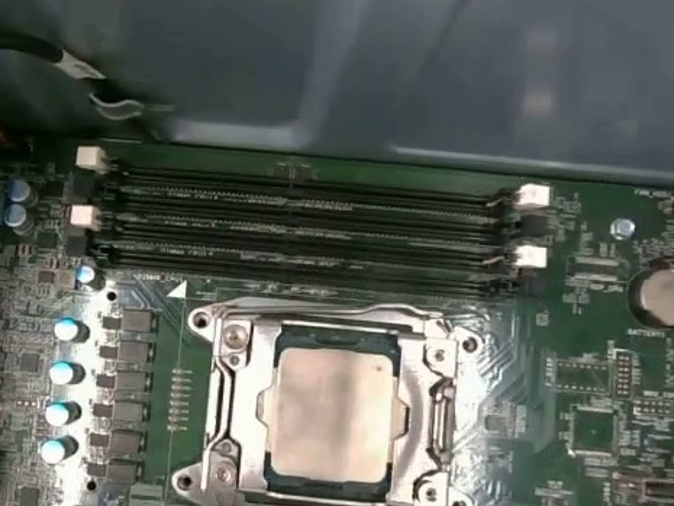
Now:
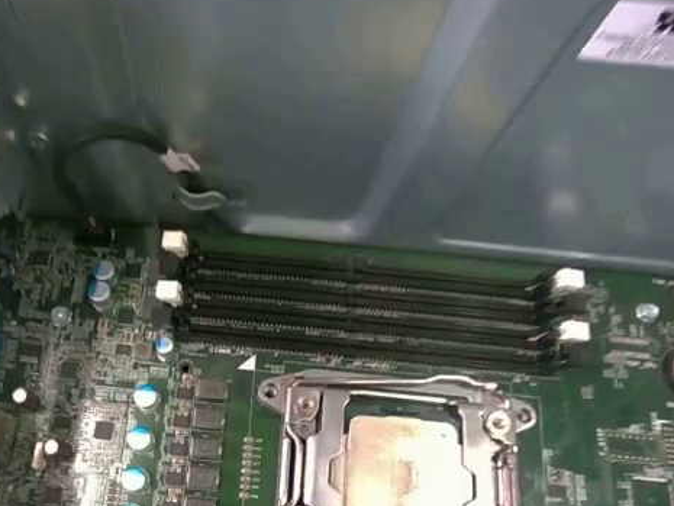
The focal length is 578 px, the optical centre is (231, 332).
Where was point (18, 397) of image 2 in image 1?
out of view
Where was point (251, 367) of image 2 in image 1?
[181, 295]
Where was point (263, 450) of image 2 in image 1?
[192, 381]
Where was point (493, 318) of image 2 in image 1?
[447, 238]
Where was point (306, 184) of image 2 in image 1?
[233, 90]
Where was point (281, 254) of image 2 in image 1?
[217, 166]
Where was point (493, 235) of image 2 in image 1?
[454, 143]
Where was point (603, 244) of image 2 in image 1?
[580, 152]
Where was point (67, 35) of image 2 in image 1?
out of view
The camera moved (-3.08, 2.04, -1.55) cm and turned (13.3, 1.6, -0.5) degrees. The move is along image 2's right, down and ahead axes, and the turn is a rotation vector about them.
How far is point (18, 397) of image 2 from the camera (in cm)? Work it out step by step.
In image 1: out of view, so can't triangulate
Estimated depth ≈ 19.8 cm
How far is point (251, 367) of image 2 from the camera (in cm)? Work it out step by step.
In image 1: (181, 295)
Lens distortion: small
Corrected for the turn = (181, 295) rotated by (-13.3, -1.6, 0.5) degrees = (164, 430)
Parallax in x = 164 - 251 = -87 px
Pixels from centre = 164 - 231 = -67 px
Depth = (focal length · move right - pixels from centre · move ahead) / parallax = (578 · (-3.08) - (-67) · (-1.55)) / (-87) = (-1780.24 - 103.85) / (-87) = -1884.09 / (-87) = 21.7 cm
